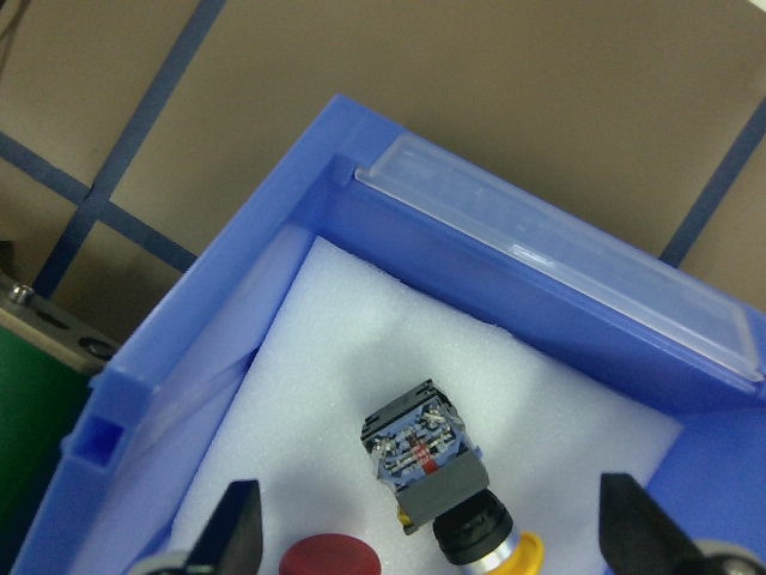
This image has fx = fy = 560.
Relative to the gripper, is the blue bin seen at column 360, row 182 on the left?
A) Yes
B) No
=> A) Yes
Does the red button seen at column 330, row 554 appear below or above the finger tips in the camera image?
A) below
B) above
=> A) below
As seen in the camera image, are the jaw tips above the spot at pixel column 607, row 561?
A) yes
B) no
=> A) yes
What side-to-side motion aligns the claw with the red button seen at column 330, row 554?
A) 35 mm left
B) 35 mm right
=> A) 35 mm left
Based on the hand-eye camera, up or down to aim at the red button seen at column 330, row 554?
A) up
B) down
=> B) down
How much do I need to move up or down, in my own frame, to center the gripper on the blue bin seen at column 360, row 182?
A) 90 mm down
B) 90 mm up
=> B) 90 mm up
